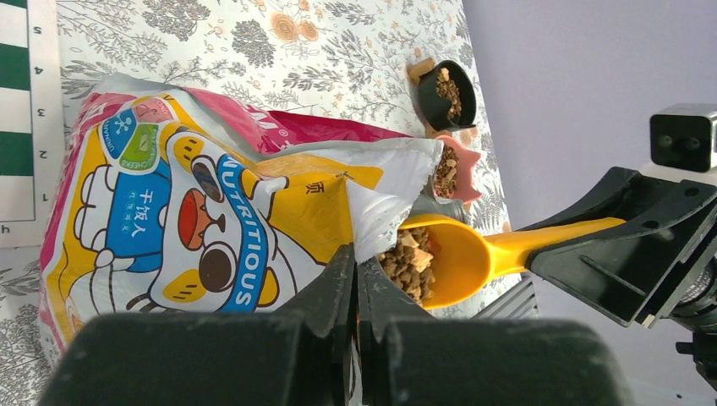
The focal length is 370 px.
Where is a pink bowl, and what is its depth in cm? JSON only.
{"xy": [469, 158], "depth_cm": 64.8}
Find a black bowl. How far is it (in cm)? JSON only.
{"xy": [434, 105], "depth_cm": 63.9}
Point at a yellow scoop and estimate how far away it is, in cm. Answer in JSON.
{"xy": [473, 258], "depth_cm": 22.1}
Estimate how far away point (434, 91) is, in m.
0.636
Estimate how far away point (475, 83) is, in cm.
81.9
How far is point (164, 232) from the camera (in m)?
0.186
